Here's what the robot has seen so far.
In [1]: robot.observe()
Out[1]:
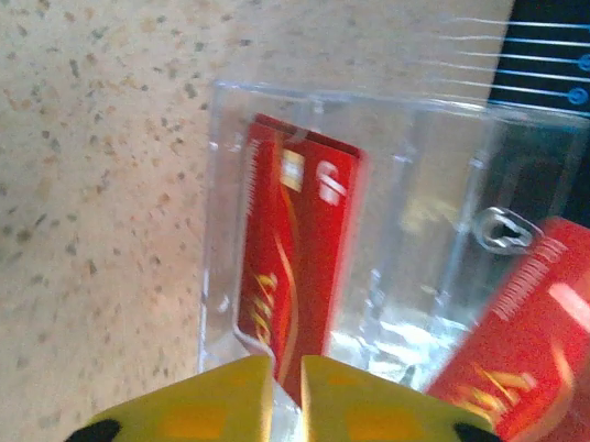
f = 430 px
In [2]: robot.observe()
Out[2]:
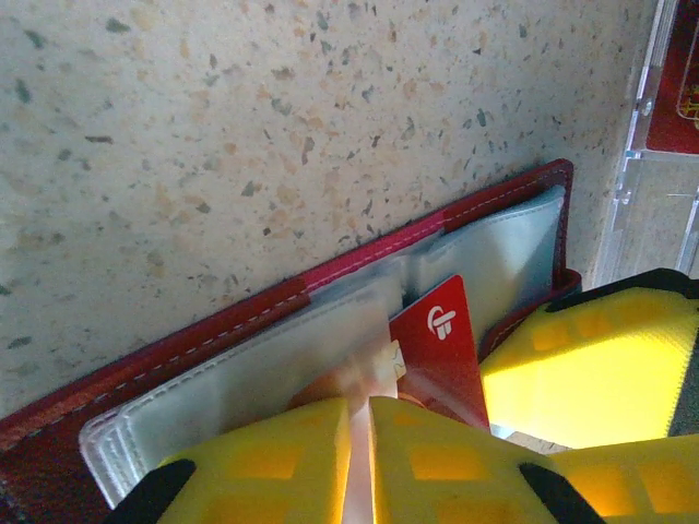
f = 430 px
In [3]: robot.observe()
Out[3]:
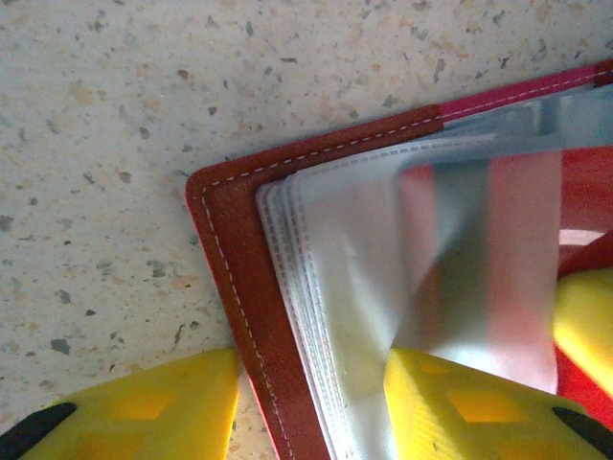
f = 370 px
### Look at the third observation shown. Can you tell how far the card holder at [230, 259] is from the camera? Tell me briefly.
About 8.2 cm from the camera.

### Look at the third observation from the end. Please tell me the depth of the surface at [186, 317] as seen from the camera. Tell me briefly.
Estimated at 15.1 cm.

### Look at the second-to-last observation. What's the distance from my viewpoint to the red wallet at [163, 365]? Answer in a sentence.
It's 7.2 cm away.

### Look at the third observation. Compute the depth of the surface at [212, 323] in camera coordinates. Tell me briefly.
About 8.8 cm.

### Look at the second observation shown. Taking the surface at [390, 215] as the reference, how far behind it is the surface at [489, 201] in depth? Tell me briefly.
2.0 cm, approximately.

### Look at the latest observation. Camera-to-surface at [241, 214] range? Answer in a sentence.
The depth is 8.0 cm.

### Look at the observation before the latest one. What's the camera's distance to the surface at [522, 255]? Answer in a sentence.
I'd say 13.1 cm.

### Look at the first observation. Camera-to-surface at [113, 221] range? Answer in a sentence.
That's 11.3 cm.

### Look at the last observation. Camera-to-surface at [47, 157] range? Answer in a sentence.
It's roughly 7.1 cm from the lens.

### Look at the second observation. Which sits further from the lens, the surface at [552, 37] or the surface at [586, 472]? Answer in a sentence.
The surface at [552, 37] is the farther one.

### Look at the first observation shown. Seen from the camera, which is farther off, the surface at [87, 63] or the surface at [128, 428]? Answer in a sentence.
It would be the surface at [87, 63].

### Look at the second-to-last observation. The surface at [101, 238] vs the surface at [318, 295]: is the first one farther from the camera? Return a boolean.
False

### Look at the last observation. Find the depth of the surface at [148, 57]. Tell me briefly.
Estimated at 7.0 cm.

